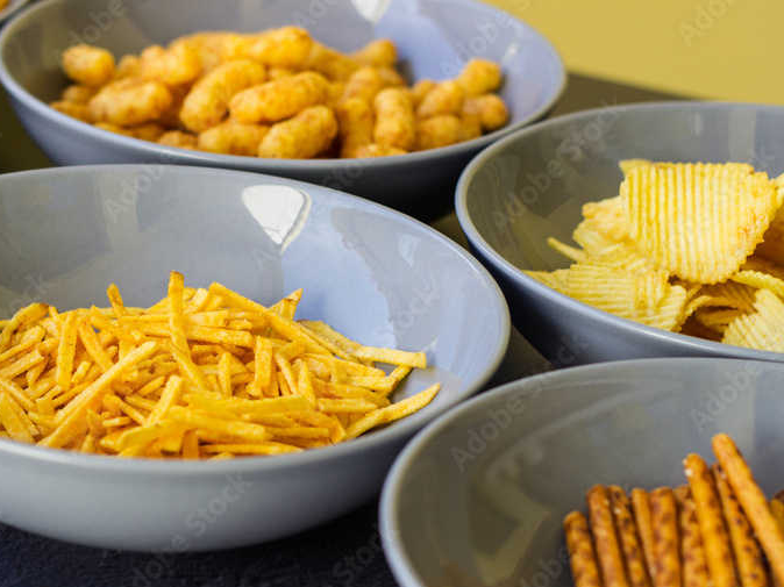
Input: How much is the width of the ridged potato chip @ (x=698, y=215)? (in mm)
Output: 47 millimeters
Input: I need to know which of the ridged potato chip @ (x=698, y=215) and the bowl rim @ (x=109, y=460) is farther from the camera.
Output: the ridged potato chip
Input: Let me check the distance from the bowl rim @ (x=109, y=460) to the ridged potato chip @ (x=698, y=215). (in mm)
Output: 220 millimeters
